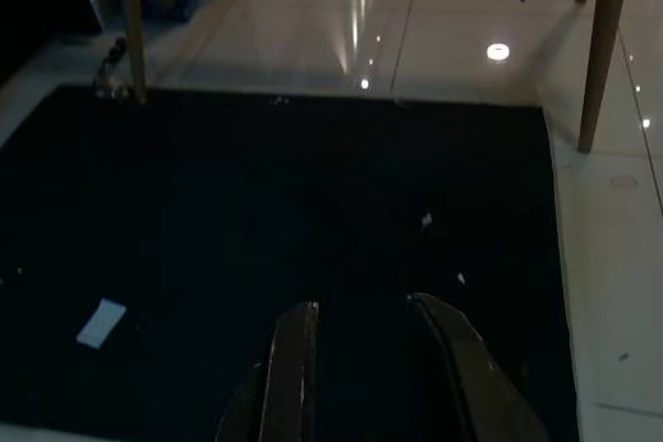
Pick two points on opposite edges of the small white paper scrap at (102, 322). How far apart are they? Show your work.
Real size ~ 8.3 cm
Edges: (87, 345), (115, 303)
Size in pixels = sqrt((115 - 87)**2 + (345 - 303)**2) = 50 px
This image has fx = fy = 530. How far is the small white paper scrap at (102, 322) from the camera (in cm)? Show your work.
Distance from the camera = focal length * real size / size in pixels = 530 * 8.3 / 50 = 88.0 cm
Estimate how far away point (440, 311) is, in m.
0.10
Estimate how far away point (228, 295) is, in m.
0.92
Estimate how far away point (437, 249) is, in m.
0.94
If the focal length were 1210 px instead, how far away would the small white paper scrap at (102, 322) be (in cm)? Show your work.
Distance from the camera = focal length * real size / size in pixels = 1210 * 8.3 / 50 = 200.9 cm
